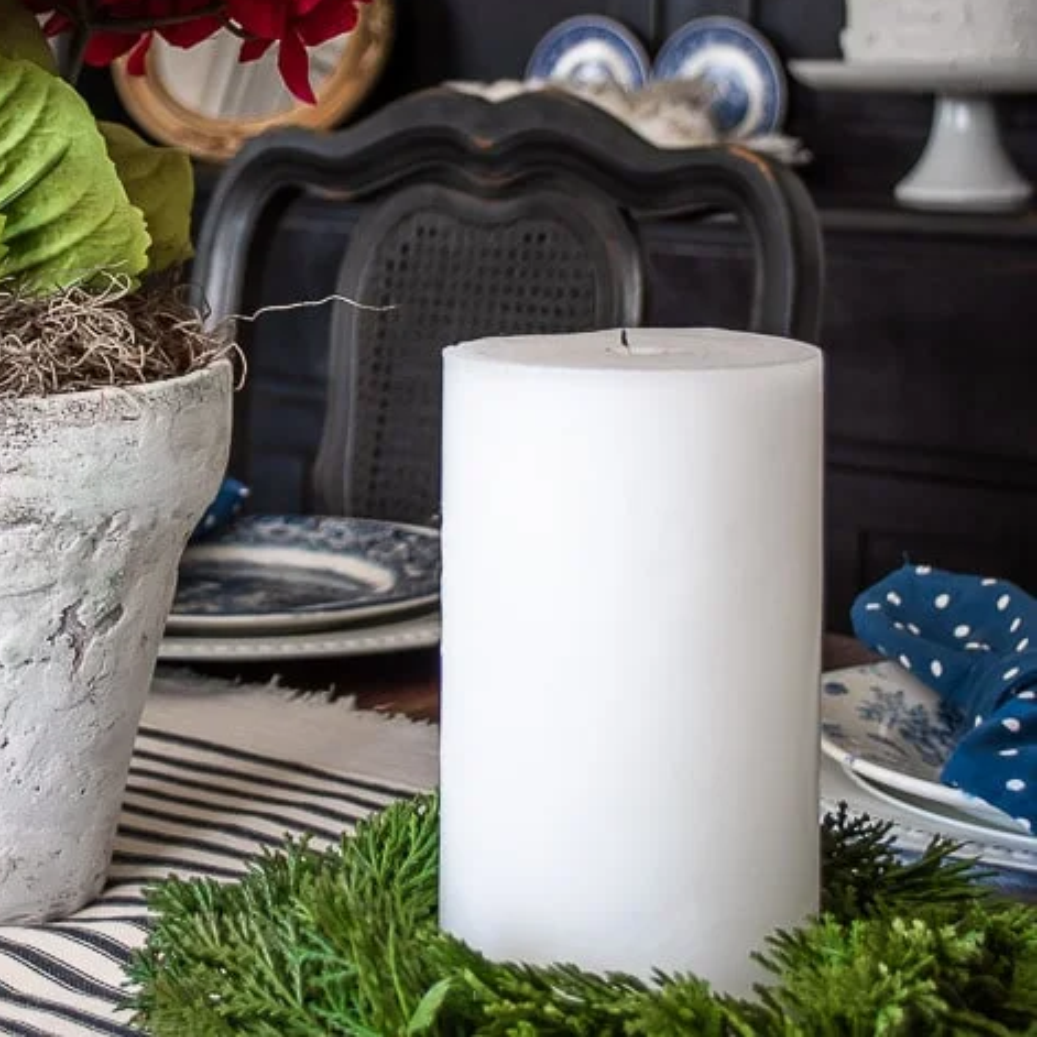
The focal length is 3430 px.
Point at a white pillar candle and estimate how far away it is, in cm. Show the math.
Position in the image: (632, 648)
Opposite edges: (632, 972), (639, 331)
Apparent span = sqrt((639 - 632)**2 + (972 - 331)**2) = 641 px
True span ~ 15.5 cm
Distance = focal length * true span / apparent span = 3430 * 15.5 / 641 = 82.9 cm
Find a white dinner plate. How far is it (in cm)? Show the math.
Position in the image: (307, 643)
Opposite edges: (159, 655), (441, 632)
Apparent span = sqrt((441 - 159)**2 + (655 - 632)**2) = 283 px
True span ~ 10.3 cm
Distance = focal length * true span / apparent span = 3430 * 10.3 / 283 = 124.8 cm
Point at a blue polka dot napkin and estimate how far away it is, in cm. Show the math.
Position in the image: (967, 672)
Opposite edges: (908, 564), (1035, 826)
Apparent span = sqrt((1035 - 908)**2 + (826 - 564)**2) = 291 px
True span ~ 9.9 cm
Distance = focal length * true span / apparent span = 3430 * 9.9 / 291 = 116.7 cm
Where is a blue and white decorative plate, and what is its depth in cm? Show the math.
Position in the image: (304, 575)
Opposite edges: (177, 588), (441, 560)
Apparent span = sqrt((441 - 177)**2 + (588 - 560)**2) = 265 px
True span ~ 10.9 cm
Distance = focal length * true span / apparent span = 3430 * 10.9 / 265 = 141.1 cm
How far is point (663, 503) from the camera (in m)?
0.82
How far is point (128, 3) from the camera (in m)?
1.05
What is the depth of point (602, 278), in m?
1.71
